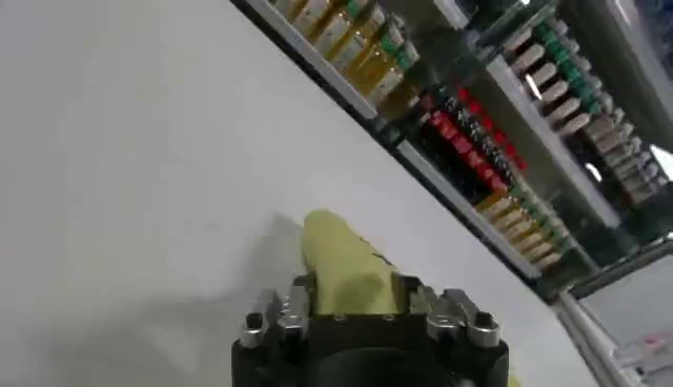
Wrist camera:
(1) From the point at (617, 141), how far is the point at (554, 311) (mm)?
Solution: 647 mm
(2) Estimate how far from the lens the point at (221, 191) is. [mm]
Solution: 230 mm
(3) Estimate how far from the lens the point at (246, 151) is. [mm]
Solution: 283 mm
